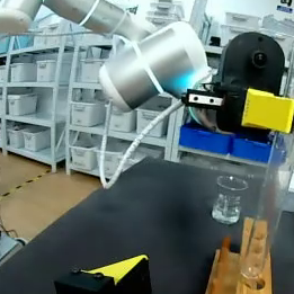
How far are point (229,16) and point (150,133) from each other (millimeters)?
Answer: Best guess: 1234 mm.
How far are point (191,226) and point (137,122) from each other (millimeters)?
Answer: Best guess: 1909 mm.
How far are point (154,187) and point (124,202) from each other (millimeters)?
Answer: Best guess: 114 mm.
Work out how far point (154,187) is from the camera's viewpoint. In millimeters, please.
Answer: 607 mm, roughly.
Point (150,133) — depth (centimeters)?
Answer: Around 216.2 cm.
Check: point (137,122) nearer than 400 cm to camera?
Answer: Yes.
